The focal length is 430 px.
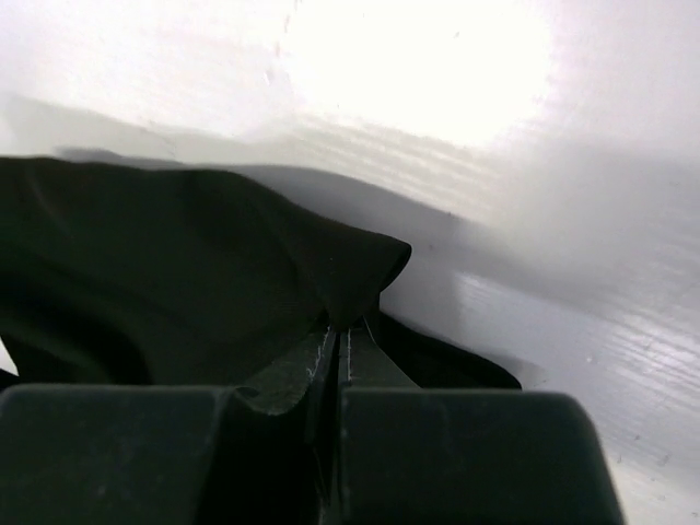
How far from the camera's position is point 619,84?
0.116 m

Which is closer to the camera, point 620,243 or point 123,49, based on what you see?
point 620,243

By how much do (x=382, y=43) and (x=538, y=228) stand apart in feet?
0.265

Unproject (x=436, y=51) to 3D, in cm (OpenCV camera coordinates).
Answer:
(2.5, -6.6, 13.6)

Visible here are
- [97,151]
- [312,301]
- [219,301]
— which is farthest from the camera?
[97,151]

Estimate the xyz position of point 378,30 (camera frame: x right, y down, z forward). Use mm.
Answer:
(6, -77, 142)

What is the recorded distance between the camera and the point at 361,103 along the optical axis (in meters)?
0.155

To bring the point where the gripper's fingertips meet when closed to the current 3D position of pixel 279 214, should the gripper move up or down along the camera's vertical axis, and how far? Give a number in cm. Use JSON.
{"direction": "up", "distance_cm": 3.7}

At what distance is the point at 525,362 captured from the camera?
0.160 metres

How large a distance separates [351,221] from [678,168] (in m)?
0.109

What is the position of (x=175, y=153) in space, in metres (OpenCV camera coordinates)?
(-0.091, -0.052, 0.211)

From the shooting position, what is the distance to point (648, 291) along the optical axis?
0.131 metres

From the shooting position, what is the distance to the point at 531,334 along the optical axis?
0.508ft

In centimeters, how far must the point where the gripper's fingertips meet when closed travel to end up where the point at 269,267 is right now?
5.8

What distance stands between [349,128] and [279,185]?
4.4 cm

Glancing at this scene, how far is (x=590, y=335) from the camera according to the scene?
14.5 cm

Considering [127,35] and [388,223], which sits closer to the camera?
[388,223]

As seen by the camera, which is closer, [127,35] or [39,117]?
[127,35]

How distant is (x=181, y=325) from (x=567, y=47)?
21.6cm

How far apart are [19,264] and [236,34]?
0.699ft

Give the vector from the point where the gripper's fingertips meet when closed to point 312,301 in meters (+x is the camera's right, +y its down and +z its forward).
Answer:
(-0.015, -0.001, 0.037)

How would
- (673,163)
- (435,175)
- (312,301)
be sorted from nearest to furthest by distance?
(673,163)
(435,175)
(312,301)

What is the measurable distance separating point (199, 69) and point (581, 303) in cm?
17.8

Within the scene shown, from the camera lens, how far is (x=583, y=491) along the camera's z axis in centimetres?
2.9

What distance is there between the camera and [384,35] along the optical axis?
0.466 ft

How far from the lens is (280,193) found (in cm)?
18.8

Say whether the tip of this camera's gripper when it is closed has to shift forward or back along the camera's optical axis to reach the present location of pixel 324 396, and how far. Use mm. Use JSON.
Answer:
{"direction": "back", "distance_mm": 76}
